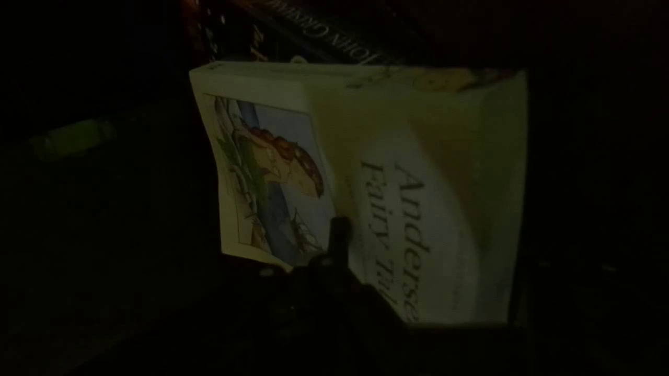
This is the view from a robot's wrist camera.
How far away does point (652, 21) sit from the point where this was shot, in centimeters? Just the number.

10.6

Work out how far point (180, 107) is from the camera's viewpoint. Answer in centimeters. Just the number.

30.5

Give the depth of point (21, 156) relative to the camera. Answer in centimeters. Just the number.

25.2

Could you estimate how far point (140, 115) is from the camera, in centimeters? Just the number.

29.0

